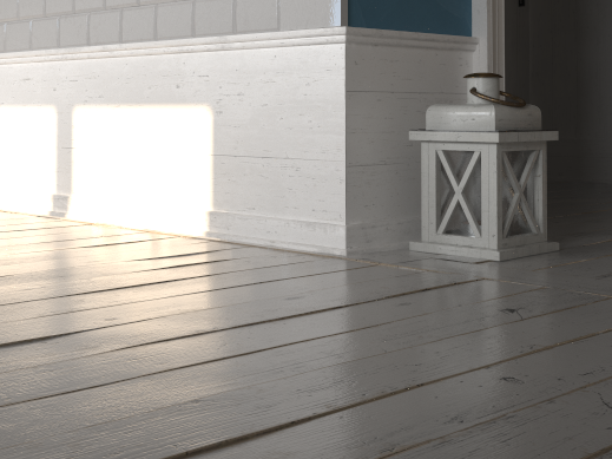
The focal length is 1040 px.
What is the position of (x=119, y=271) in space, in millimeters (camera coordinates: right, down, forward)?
(-435, 97, 2478)

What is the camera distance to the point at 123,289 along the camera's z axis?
225 cm

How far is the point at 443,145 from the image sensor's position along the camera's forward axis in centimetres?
276

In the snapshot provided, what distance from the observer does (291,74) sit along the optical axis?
9.36 feet

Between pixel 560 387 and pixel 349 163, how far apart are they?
53.3 inches

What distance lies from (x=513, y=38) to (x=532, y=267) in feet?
11.5

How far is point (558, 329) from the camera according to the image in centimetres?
184

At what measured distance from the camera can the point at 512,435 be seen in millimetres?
1260

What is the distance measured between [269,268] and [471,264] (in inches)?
19.4

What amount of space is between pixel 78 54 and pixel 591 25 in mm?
3045

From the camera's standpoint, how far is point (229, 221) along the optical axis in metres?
3.06

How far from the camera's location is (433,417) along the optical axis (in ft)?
4.38

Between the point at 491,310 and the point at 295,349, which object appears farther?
the point at 491,310

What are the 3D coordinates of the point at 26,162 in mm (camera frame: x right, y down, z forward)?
(-1041, -250, 3890)

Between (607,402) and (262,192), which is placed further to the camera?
(262,192)

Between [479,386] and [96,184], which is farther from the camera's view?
[96,184]

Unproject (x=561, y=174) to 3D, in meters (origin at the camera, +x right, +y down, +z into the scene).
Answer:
(1.39, -0.30, 5.70)

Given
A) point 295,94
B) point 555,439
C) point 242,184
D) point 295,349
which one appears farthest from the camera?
point 242,184

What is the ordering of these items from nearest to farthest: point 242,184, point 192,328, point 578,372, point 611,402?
point 611,402
point 578,372
point 192,328
point 242,184

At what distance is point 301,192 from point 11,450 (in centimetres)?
172

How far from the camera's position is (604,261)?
267 cm

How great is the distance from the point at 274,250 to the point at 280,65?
1.68 ft

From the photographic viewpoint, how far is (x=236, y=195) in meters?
3.06
